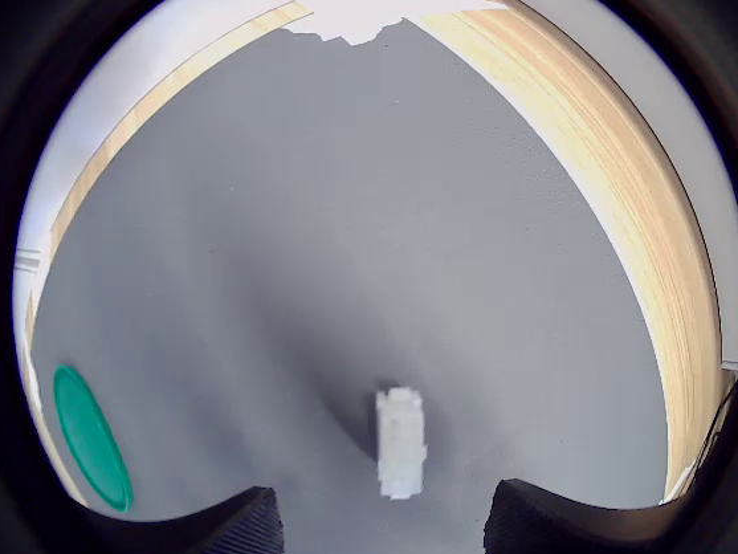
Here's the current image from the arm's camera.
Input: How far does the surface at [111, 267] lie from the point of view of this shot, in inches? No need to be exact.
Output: 4
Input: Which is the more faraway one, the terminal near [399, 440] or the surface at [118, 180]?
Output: surface at [118, 180]
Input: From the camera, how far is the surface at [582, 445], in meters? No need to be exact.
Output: 0.10
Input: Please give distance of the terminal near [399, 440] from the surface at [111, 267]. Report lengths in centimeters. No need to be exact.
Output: 13
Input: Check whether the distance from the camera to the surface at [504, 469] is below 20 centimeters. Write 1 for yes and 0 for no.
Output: 1
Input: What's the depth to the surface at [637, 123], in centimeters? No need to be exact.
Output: 12
